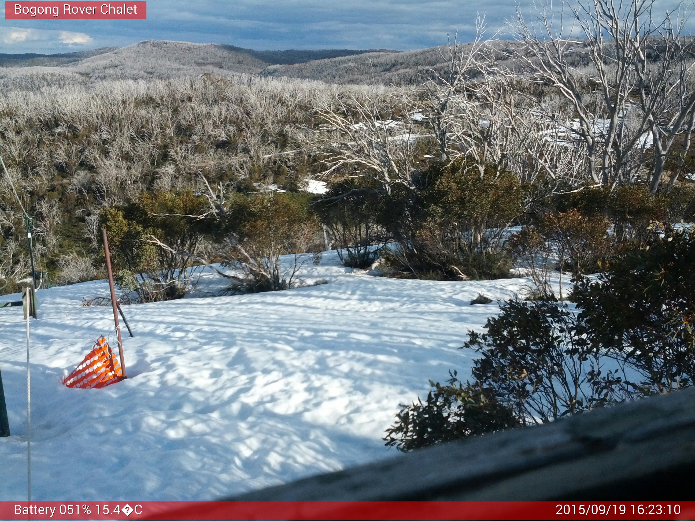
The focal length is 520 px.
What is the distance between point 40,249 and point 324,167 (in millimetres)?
14620

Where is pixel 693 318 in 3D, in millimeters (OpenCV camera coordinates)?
(1883, 314, 2826)

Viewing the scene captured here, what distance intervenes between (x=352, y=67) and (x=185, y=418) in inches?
2318

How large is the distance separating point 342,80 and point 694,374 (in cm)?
5505

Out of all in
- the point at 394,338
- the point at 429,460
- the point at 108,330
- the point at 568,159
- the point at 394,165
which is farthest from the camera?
the point at 568,159

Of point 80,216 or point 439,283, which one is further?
point 80,216

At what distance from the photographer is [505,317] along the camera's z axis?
139 inches

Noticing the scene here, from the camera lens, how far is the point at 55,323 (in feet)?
28.6

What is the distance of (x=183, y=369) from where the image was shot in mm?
5867

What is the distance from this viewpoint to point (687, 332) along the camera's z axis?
2910 mm

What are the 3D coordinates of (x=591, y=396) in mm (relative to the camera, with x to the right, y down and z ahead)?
(1634, 908, 3473)

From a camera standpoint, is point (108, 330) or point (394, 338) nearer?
point (394, 338)

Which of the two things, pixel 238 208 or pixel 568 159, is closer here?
pixel 238 208

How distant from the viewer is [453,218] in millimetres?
10602

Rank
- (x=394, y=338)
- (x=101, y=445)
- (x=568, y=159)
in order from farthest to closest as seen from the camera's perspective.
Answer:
(x=568, y=159), (x=394, y=338), (x=101, y=445)

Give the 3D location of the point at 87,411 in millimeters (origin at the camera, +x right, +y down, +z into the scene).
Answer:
(-2472, 1439, 4938)

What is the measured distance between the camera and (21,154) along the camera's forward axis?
3041 cm

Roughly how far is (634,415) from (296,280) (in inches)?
440

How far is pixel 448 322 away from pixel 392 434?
3.14 m

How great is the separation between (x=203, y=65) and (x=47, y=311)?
207 ft

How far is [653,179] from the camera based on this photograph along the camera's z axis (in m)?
11.5

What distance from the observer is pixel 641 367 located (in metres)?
3.47

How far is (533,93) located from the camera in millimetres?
29266
